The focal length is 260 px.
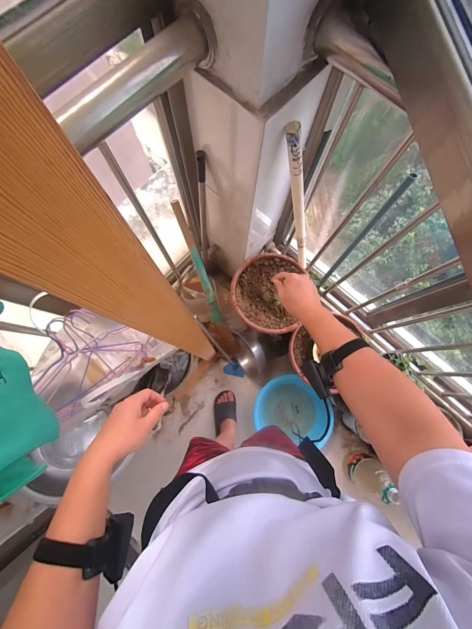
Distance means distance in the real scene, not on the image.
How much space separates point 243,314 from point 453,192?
2.532 ft

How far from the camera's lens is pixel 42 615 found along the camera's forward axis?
0.870 feet

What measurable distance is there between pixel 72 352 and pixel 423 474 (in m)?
0.72

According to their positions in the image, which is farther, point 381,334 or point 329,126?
point 381,334

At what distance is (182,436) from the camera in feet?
4.16

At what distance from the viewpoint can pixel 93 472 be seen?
13.51 inches

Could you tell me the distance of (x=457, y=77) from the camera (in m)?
0.29

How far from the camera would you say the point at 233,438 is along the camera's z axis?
112.3 centimetres

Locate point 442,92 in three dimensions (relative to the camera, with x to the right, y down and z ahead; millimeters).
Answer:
(247, -265, 307)

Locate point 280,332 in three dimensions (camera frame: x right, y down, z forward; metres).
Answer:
(0.176, 0.070, 1.017)

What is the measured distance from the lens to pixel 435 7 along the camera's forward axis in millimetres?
297

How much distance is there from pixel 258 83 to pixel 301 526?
2.022 ft

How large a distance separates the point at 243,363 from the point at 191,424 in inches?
15.64

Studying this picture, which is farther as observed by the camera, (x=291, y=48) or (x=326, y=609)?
(x=291, y=48)

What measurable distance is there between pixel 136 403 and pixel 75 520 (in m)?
0.15

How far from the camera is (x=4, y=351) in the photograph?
398 mm

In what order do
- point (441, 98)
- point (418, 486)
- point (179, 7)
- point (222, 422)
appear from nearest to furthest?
point (418, 486), point (441, 98), point (179, 7), point (222, 422)

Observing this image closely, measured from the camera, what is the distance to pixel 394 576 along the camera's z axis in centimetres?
18.3

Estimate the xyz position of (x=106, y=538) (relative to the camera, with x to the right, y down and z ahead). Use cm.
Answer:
(-17.2, 29.6, 33.9)

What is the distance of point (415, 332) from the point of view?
1.21 metres

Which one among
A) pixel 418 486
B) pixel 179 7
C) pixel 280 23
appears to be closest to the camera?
pixel 418 486

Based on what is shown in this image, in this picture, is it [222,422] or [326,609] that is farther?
[222,422]
